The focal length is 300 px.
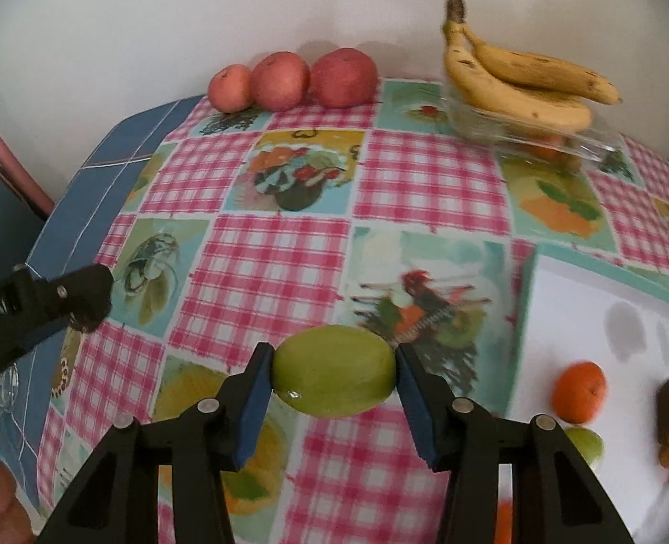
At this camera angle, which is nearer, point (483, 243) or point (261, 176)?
point (483, 243)

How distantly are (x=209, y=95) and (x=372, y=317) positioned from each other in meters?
0.36

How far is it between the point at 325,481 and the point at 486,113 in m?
0.29

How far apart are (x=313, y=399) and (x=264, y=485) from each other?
0.10m

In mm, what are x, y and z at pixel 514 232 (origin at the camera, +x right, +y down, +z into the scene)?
(138, -31, 193)

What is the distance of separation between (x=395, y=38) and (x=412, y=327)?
1.157ft

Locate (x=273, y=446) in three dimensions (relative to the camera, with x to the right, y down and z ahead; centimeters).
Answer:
(-3.8, 10.9, 15.8)

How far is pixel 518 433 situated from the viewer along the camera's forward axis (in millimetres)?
65

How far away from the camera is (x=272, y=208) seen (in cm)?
24.2

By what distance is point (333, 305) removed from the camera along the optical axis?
19.7 cm

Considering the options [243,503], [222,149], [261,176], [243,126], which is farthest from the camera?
[243,126]

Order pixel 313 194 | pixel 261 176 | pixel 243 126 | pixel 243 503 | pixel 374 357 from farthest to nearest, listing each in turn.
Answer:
pixel 243 126
pixel 261 176
pixel 313 194
pixel 243 503
pixel 374 357

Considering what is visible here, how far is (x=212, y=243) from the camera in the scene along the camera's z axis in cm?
23.8

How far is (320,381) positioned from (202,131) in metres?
0.36

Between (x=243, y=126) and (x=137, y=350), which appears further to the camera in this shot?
(x=243, y=126)

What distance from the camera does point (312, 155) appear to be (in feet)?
0.87

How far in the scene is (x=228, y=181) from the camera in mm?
267

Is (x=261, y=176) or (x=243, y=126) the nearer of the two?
(x=261, y=176)

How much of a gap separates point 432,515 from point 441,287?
15.2cm

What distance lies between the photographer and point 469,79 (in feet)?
0.61

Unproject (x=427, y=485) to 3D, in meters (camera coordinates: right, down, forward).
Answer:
(0.055, 0.126, 0.133)

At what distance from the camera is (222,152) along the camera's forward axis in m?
0.29

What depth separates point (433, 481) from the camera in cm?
13.4
